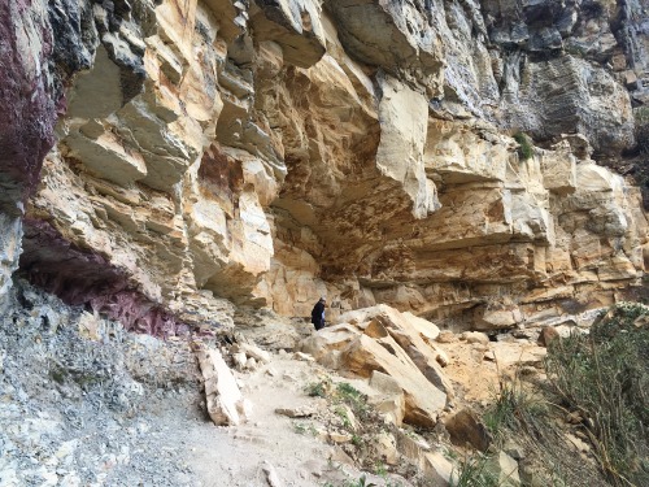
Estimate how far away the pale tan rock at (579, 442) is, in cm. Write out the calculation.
Endpoints: (567, 433), (588, 452)
True span ≈ 41.3 cm
Span in the image = sqrt((588 - 567)^2 + (452 - 433)^2) = 28 px
Focal length ≈ 470 px
Depth = focal length * true span / span in the image = 470 * 41.3 / 28 = 693.2 cm
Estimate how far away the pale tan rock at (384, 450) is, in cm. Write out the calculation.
Endpoints: (386, 432), (386, 463)
True span ≈ 28.6 cm
Span in the image = 463 - 432 = 31 px
Depth = focal length * true span / span in the image = 470 * 28.6 / 31 = 433.6 cm
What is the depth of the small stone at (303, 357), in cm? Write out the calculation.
Endpoints: (294, 354), (315, 360)
True span ≈ 32.6 cm
Span in the image = sqrt((315 - 294)^2 + (360 - 354)^2) = 22 px
Depth = focal length * true span / span in the image = 470 * 32.6 / 22 = 696.5 cm
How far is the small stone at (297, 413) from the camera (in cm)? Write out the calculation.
Endpoints: (275, 413), (314, 412)
True span ≈ 36.5 cm
Span in the image = sqrt((314 - 275)^2 + (413 - 412)^2) = 39 px
Depth = focal length * true span / span in the image = 470 * 36.5 / 39 = 439.9 cm
